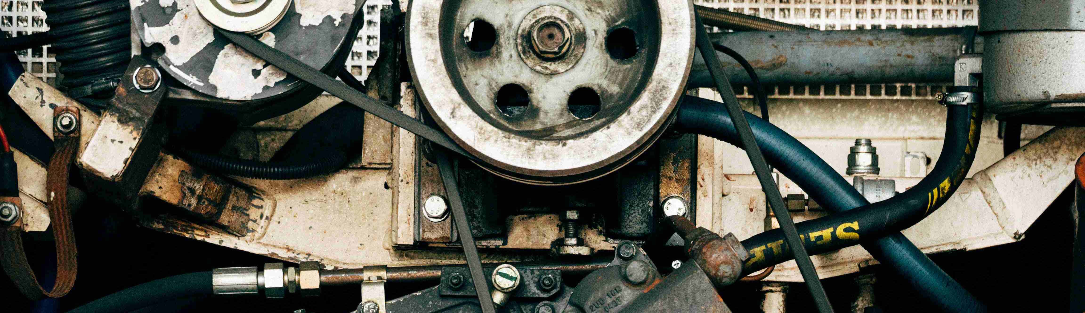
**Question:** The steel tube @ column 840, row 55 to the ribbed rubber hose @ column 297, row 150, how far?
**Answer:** About 0.486 meters.

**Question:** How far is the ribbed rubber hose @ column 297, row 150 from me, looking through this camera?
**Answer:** That's 1.070 meters.

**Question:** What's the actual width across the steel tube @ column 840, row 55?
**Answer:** The steel tube @ column 840, row 55: about 0.044 meters.

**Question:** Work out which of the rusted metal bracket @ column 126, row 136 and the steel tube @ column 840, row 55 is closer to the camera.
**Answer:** The rusted metal bracket is in front.

